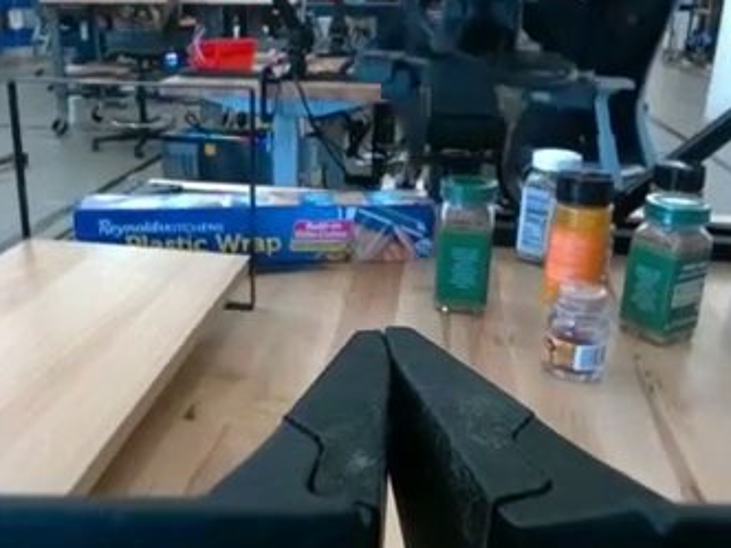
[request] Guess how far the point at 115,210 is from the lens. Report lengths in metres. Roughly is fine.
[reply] 0.64 m
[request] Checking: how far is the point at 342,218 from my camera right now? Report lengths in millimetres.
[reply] 680 mm
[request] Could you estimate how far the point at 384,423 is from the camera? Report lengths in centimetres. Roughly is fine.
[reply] 8 cm
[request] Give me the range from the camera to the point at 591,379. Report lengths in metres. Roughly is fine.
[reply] 0.50 m
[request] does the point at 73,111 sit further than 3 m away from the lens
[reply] yes
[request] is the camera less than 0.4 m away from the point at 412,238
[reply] no
